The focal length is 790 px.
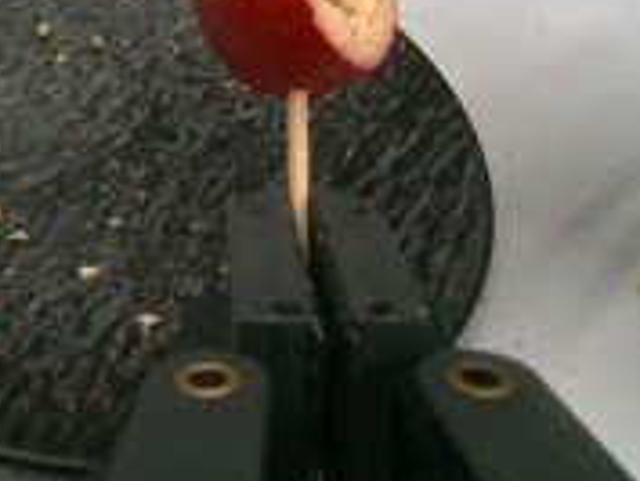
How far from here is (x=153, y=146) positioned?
22.4 centimetres

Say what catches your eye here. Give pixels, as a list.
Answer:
- thin wooden stick (301,150)

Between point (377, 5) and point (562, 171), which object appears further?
point (562, 171)

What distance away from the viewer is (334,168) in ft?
0.77

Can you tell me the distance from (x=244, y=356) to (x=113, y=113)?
0.554 ft

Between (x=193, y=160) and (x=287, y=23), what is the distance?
14.0 cm

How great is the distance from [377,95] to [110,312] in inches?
4.60

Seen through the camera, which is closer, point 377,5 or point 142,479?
point 142,479

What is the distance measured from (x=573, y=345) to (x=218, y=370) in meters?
0.18

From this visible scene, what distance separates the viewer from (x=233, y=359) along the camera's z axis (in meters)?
0.07

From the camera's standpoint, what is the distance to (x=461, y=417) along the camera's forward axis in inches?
2.69

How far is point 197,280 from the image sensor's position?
7.78 inches

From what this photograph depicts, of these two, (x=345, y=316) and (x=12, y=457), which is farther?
(x=12, y=457)

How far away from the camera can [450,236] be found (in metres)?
0.22

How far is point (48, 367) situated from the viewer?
0.545 feet

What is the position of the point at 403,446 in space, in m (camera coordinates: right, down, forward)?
(0.008, 0.020, 0.078)

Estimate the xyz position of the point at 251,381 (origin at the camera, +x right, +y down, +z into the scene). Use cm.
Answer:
(-0.6, 1.3, 7.2)

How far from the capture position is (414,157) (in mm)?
239
